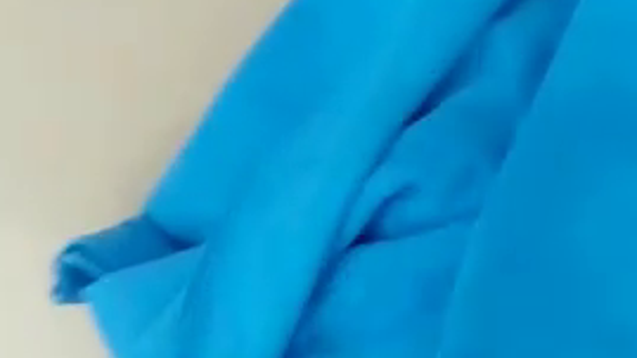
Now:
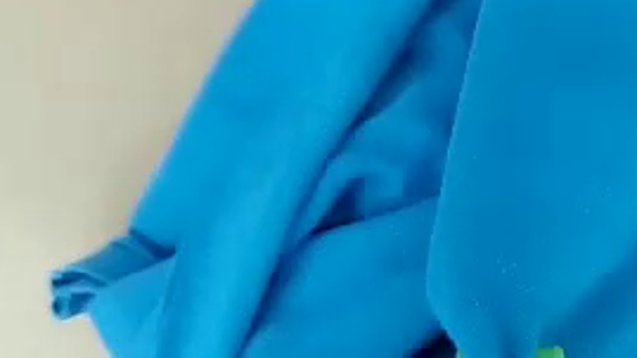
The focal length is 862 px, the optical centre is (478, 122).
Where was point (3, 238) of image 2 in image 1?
[11, 222]
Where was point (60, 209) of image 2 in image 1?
[74, 199]
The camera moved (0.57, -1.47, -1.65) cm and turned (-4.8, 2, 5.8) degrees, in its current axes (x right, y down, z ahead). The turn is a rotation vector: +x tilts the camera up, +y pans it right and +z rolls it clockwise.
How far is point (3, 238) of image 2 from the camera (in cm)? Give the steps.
Match in image 1: (11, 222)
Lens distortion: too large to triangulate
Depth by eye ≈ 31.9 cm
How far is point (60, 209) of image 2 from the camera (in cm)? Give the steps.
Match in image 1: (74, 199)
Lens distortion: too large to triangulate
Depth by eye ≈ 31.4 cm
